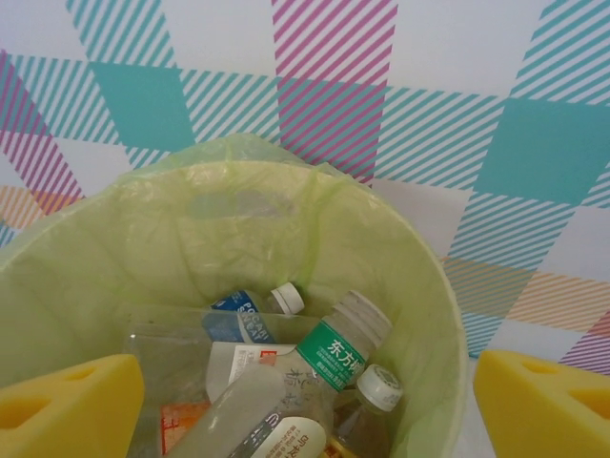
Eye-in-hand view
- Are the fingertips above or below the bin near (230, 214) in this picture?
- below
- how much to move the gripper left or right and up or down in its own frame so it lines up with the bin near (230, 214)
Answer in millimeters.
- 62 millimeters left, 55 millimeters down
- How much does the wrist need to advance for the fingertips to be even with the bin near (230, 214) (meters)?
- 0.221 meters
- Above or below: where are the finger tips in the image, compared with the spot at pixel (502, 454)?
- above
